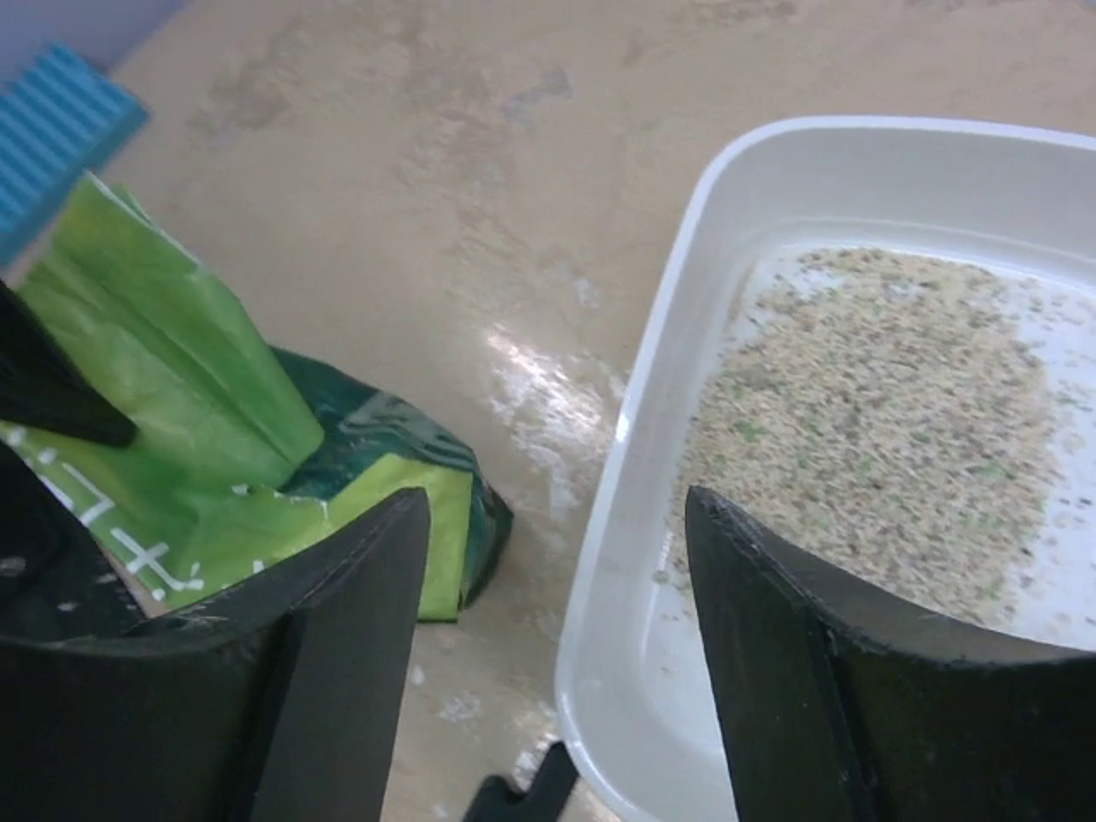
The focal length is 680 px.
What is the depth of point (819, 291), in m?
0.399
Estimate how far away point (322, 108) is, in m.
0.527
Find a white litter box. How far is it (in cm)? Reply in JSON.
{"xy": [999, 197], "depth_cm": 35.5}
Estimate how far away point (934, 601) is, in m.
0.338
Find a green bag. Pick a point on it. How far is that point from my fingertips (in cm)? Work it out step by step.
Where the fingertips would meet: pixel (555, 502), depth ~ 14.9 cm
Green bag: pixel (264, 449), depth ~ 26.7 cm
Ahead = object depth - fingertip depth = 26.7 - 14.9 = 11.8 cm
Right of the fingertips ~ -11.7 cm
Down from the fingertips ~ -0.7 cm
Straight-line distance = sqrt(ahead**2 + right**2 + down**2) = sqrt(11.8**2 + (-11.7)**2 + (-0.7)**2) = 16.6 cm
